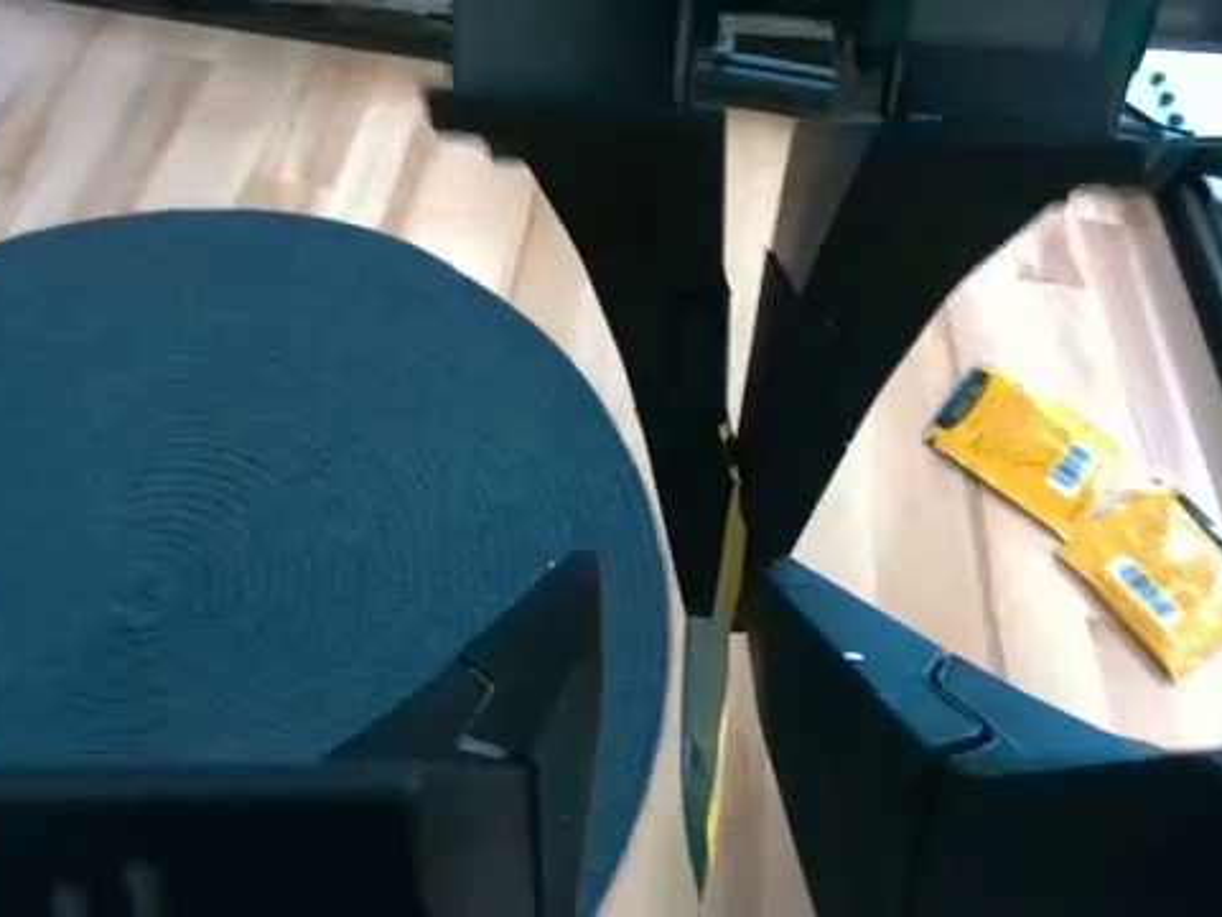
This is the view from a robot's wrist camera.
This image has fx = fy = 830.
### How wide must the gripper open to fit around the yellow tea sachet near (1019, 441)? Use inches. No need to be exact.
3 inches

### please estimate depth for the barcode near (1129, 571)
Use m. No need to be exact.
0.34 metres

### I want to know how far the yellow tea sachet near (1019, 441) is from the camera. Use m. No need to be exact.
0.37 metres

